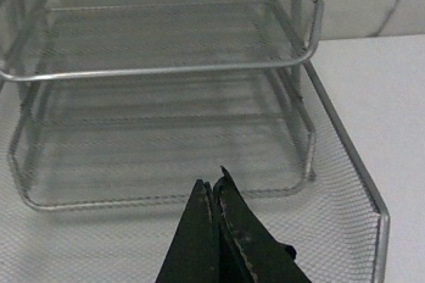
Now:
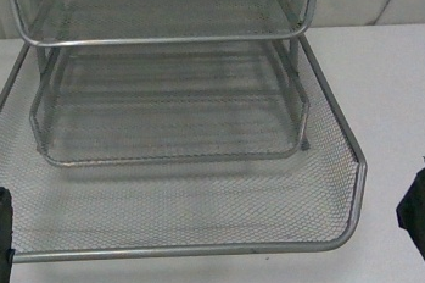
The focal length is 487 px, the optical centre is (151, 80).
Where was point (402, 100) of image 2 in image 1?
[412, 120]
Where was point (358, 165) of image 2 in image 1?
[380, 216]
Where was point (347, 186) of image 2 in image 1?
[368, 239]
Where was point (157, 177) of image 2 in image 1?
[151, 216]
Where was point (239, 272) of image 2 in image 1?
out of view
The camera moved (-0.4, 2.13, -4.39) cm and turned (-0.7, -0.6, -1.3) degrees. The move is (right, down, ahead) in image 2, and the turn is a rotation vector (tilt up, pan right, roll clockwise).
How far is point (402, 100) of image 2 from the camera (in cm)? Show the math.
Match in image 1: (412, 120)
Lens distortion: small
With the camera's turn undone = (412, 120) rotated by (0.7, 0.6, 1.3) degrees = (417, 120)
Parallax in y = 120 - 100 = 20 px
Pixels from centre = 120 - 80 = 40 px
Depth = (focal length * move down - pixels from centre * move ahead) / parallax = (487 * 2.13 - 40 * (-4.39)) / 20 = (1037.31 - (-175.6)) / 20 = 1212.91 / 20 = 60.6 cm
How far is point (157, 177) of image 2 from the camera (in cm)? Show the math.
Match in image 1: (151, 216)
Lens distortion: small
With the camera's turn undone = (151, 216) rotated by (0.7, 0.6, 1.3) degrees = (153, 210)
Parallax in y = 210 - 177 = 33 px
Pixels from centre = 210 - 80 = 130 px
Depth = (focal length * move down - pixels from centre * move ahead) / parallax = (487 * 2.13 - 130 * (-4.39)) / 33 = (1037.31 - (-570.7)) / 33 = 1608.01 / 33 = 48.7 cm
